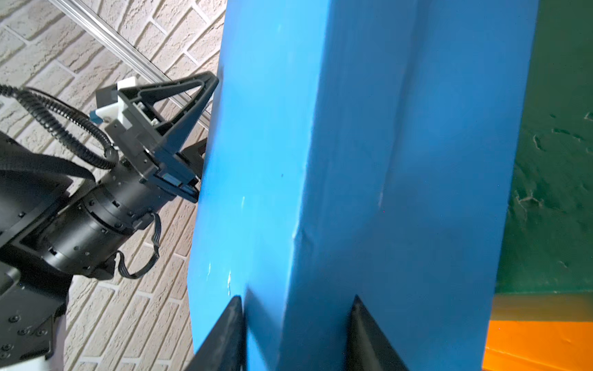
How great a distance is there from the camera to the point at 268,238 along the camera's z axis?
3.49 inches

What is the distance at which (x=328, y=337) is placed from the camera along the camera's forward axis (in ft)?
0.27

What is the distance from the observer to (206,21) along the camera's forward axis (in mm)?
514

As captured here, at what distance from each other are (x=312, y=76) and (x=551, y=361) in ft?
1.02

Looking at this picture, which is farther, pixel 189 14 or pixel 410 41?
pixel 189 14

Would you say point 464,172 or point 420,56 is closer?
point 420,56

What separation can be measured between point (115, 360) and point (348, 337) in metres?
0.77

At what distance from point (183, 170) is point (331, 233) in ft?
0.66

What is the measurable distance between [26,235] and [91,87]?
0.55m

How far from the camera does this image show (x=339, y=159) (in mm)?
73

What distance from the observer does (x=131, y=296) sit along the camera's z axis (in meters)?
0.62

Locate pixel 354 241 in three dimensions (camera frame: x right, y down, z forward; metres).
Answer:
(0.021, 0.018, 0.082)

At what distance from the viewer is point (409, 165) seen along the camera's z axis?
0.288 ft

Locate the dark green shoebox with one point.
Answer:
(577, 153)

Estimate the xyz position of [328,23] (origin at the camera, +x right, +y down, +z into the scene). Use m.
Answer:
(0.009, -0.040, 0.061)

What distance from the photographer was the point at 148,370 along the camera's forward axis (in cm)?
63.8

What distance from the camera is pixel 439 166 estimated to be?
0.10 metres

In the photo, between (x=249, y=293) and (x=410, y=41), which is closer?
(x=410, y=41)
